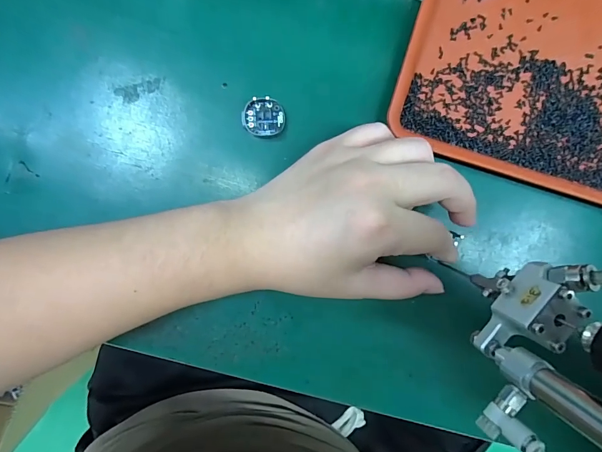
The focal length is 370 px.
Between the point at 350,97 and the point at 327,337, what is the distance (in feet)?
0.583

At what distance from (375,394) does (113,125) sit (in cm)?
27.2

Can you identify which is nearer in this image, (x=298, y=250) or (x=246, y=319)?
(x=298, y=250)

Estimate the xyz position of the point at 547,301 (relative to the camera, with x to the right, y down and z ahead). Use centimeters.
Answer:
(10.4, 3.2, 15.4)

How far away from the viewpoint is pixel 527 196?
0.265 metres

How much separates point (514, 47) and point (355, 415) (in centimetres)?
35.1

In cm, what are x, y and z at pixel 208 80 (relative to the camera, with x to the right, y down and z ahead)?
(-6.3, -10.0, 25.2)

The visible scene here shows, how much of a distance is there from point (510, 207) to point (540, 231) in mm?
31

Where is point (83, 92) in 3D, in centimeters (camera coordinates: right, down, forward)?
(-14.9, -9.2, 25.1)

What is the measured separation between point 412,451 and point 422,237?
0.328m

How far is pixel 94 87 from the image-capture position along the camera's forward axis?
0.826 ft

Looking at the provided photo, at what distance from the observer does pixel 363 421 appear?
37.3 centimetres

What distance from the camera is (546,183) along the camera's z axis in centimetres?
25.7

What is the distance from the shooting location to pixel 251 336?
0.891 ft

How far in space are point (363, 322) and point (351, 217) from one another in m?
0.123

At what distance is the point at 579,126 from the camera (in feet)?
0.860

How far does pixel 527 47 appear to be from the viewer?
25.7 centimetres

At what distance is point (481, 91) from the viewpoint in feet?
0.849

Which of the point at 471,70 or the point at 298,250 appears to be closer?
the point at 298,250

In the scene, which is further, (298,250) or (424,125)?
(424,125)

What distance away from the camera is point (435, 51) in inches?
10.01
